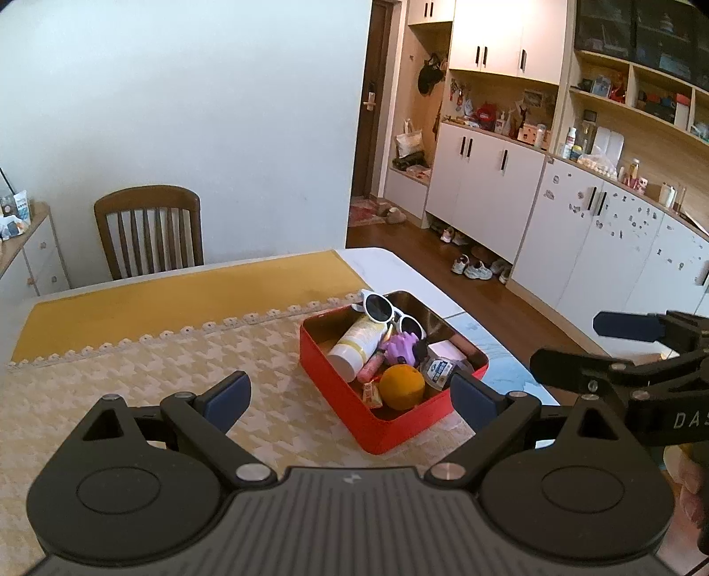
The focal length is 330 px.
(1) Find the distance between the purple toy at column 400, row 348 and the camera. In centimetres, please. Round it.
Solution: 41 cm.
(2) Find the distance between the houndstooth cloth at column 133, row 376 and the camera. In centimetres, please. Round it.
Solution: 37 cm.
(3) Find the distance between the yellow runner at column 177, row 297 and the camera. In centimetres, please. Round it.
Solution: 51 cm.
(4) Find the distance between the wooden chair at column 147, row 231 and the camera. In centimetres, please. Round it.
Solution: 103 cm.
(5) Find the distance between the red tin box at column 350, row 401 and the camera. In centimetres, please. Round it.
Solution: 33 cm.
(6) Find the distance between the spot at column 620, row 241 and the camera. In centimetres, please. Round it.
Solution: 131 cm.
